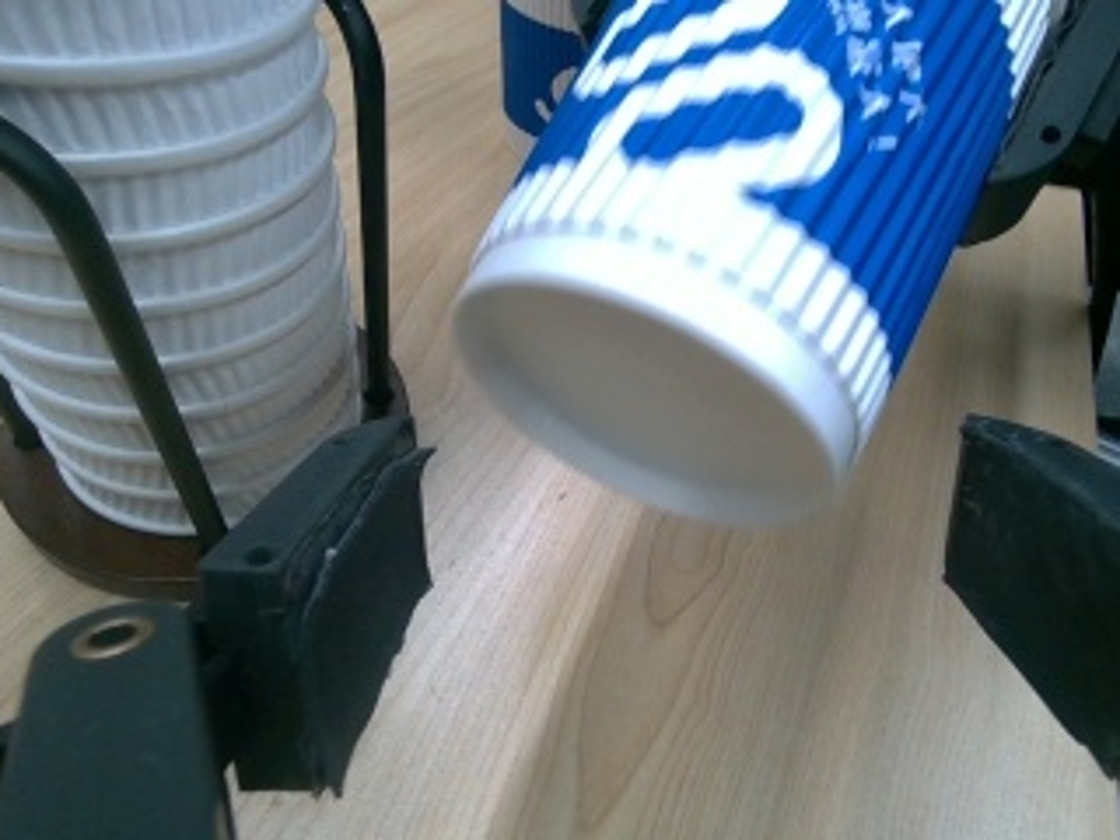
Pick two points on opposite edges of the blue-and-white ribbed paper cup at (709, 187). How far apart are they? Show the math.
True size ≈ 5.2 cm
Endpoints: (555, 117), (934, 291)
Size in pixels = √((934 − 555)² + (291 − 117)²) = 417 px
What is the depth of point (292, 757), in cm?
6.8
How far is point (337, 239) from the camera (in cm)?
17.5
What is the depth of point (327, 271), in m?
0.171
